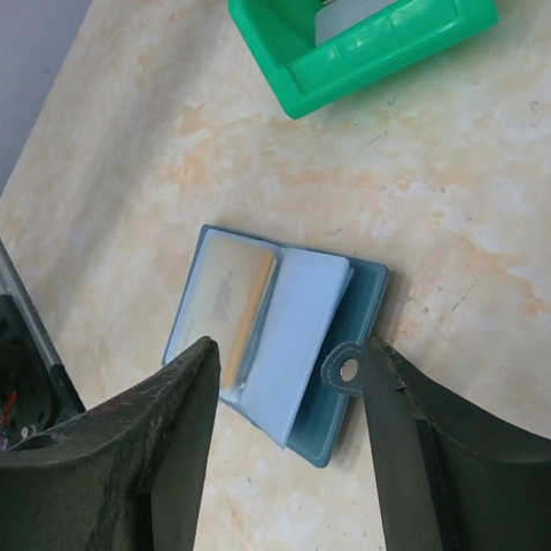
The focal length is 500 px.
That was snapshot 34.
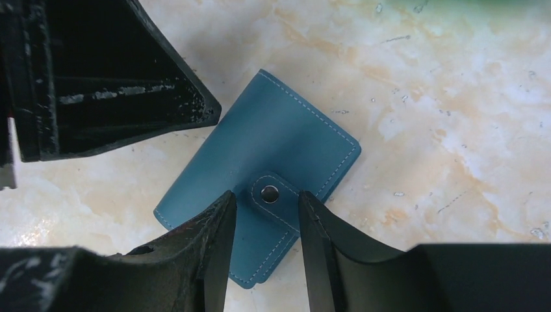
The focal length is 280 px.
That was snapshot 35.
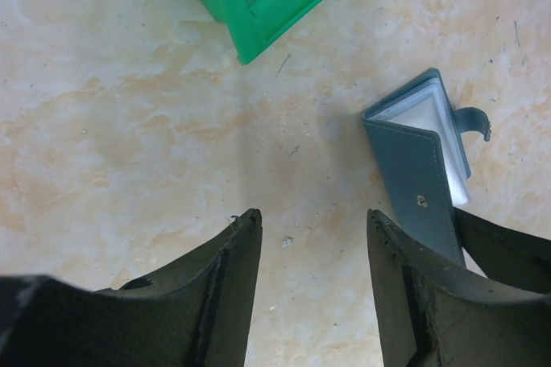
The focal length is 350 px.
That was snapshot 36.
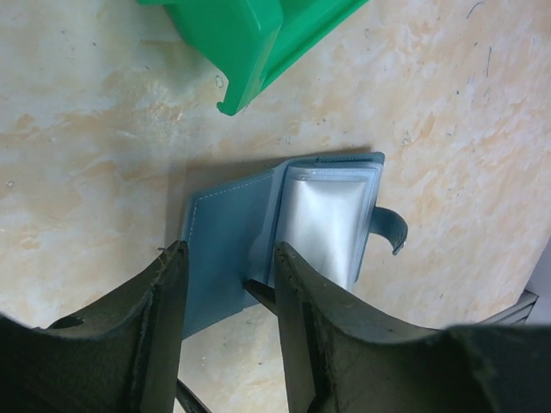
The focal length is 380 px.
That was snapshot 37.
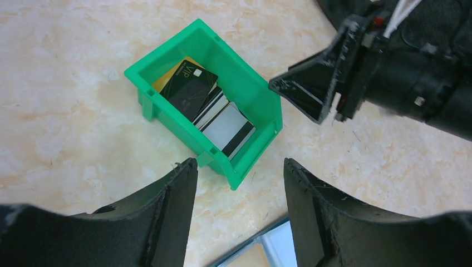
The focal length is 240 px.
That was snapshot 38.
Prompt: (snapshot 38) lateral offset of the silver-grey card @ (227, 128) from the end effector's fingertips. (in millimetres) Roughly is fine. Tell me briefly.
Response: Just about 17 mm to the left.

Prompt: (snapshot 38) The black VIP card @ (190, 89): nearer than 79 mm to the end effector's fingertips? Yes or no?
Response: No.

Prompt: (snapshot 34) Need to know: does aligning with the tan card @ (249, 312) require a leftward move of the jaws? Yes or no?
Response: Yes.

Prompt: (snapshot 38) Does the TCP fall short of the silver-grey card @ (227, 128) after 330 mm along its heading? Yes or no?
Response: No.

